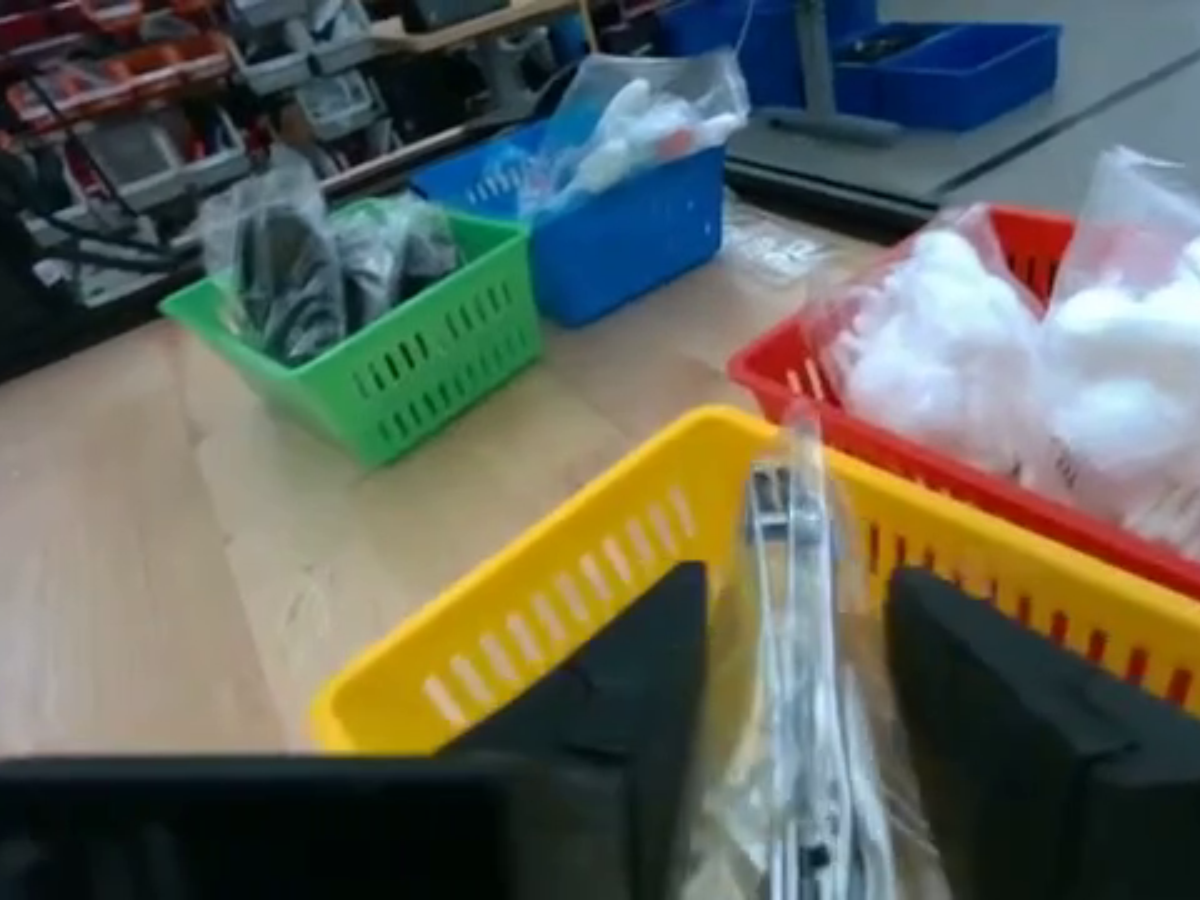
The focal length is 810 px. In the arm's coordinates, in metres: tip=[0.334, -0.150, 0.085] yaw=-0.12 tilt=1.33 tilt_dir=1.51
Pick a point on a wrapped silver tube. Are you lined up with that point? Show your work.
Wrapped silver tube: at (791, 623)
Going straight down, the gripper lands at: (791, 591)
Gap right in the image ≈ -0.001 m
Gap up in the image ≈ -0.004 m
Image right, in the arm's axes = (cos(yaw), sin(yaw)) = (cos(-0.12), sin(-0.12)) = (0.993, -0.120)
Image up, in the arm's axes = (-sin(yaw), cos(yaw)) = (0.120, 0.993)
Move = gap right * image right + gap up * image up = -0.001 * (0.993, -0.120) + (-0.004) * (0.120, 0.993) = (-0.001, -0.004) m
Target = tip + move = (0.334, -0.150) + (-0.001, -0.004) = (0.333, -0.154) m
Length of the move = sqrt((-0.001)^2 + (-0.004)^2) = 0.004 m
Lined up (within 0.02 m)? 0.004 < 0.02, so yes
